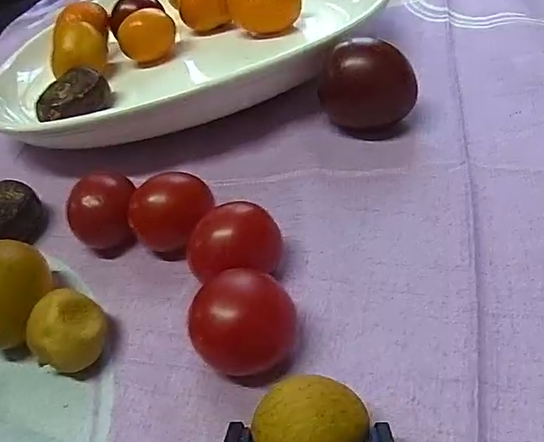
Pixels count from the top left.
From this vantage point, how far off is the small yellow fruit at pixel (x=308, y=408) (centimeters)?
10.8

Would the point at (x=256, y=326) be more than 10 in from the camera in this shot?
no

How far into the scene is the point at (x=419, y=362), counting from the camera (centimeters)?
13.6

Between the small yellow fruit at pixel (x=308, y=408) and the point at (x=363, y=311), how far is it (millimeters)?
51

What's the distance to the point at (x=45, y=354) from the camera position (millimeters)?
151

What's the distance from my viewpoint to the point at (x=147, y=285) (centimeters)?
18.2

